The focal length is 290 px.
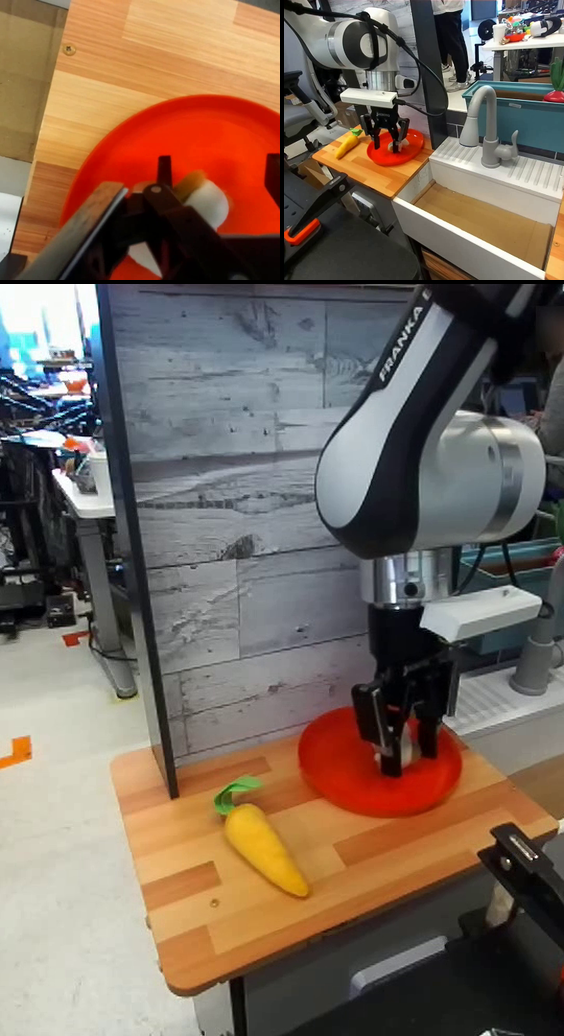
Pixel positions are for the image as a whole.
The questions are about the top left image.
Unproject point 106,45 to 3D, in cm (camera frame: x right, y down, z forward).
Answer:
(-2.2, -6.3, 19.4)

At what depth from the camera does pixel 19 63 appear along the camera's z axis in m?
0.29

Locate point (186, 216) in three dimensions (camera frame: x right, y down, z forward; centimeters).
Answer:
(1.6, 2.7, 9.8)

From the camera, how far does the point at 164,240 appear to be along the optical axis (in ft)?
0.35

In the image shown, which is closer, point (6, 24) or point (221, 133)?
point (221, 133)

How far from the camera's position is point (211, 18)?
19.3 cm

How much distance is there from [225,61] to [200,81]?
0.02 m

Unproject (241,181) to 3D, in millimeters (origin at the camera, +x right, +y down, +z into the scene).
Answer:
(73, 30, 199)

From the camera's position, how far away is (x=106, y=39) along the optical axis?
0.19 m

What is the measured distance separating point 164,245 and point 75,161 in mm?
110

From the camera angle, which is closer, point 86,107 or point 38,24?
point 86,107

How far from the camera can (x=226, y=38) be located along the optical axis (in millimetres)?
194

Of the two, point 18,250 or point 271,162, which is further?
point 18,250

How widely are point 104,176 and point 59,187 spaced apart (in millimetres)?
31

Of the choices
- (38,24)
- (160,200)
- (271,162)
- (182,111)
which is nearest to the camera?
(160,200)

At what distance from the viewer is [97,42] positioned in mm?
194

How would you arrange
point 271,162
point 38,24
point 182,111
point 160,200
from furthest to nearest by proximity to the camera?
point 38,24
point 182,111
point 271,162
point 160,200

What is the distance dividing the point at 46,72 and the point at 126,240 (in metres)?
0.22

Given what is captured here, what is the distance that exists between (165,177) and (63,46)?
11.5 centimetres

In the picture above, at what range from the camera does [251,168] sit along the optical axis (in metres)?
0.20

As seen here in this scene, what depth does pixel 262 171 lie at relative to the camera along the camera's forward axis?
0.20 metres

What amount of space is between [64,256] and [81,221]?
19 mm

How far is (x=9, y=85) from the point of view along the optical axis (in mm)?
291
